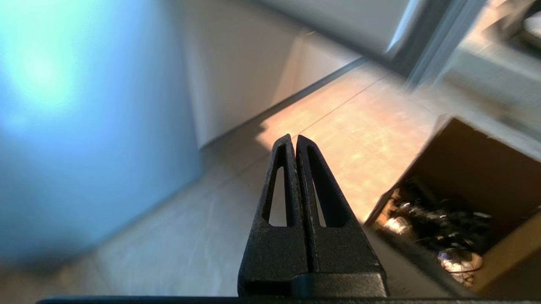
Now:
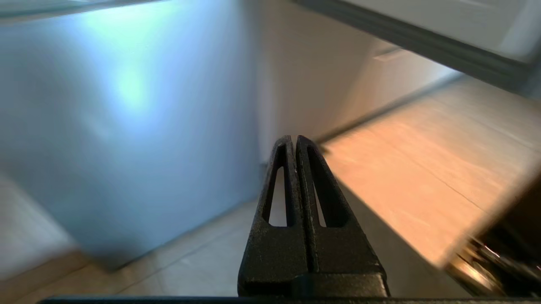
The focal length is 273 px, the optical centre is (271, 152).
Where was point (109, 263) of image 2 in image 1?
[40, 268]
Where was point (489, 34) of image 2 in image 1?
[377, 35]
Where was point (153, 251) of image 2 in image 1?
[92, 248]
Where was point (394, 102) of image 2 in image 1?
[324, 76]
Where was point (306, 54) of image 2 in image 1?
[234, 33]
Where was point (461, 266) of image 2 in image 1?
[383, 220]
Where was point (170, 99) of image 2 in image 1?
[88, 90]
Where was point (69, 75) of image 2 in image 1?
out of view
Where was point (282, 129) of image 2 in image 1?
[217, 110]
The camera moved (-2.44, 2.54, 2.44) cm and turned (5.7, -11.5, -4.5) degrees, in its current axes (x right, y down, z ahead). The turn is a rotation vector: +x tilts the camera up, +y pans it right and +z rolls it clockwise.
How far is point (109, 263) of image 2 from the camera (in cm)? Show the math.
Same point in image 1: (40, 268)
Lens distortion: small
Corrected for the turn = (40, 268) rotated by (-5.7, 11.5, 4.5) degrees = (106, 268)
Disparity in y = 268 - 263 = 5 px, too small to triangulate
Depth ≈ 86.0 cm
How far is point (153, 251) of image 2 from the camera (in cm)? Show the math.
Same point in image 1: (92, 248)
Lens distortion: small
Corrected for the turn = (92, 248) rotated by (-5.7, 11.5, 4.5) degrees = (150, 256)
Disparity in y = 256 - 251 = 5 px, too small to triangulate
Depth ≈ 95.5 cm
